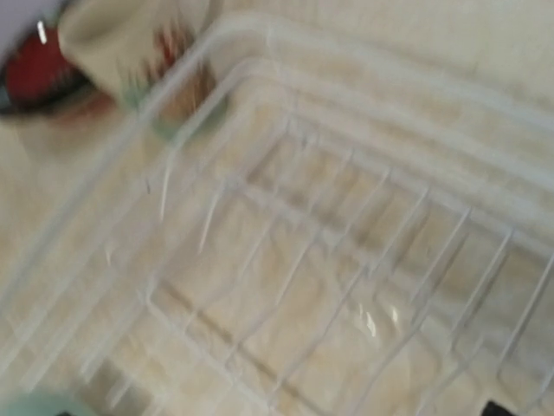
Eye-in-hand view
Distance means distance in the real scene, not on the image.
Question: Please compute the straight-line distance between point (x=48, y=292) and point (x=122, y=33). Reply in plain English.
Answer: The real-world distance between point (x=48, y=292) and point (x=122, y=33) is approximately 241 mm.

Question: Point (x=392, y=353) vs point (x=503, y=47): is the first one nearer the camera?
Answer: Yes.

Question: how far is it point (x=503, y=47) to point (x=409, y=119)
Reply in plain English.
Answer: In the real scene, point (x=503, y=47) and point (x=409, y=119) are separated by 111 mm, point to point.

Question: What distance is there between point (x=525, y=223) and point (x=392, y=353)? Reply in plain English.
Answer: Point (x=525, y=223) and point (x=392, y=353) sit about 123 mm from each other.

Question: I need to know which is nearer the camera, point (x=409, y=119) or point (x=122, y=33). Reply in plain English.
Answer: Of point (x=409, y=119) and point (x=122, y=33), the one in front from the camera's view is point (x=122, y=33).

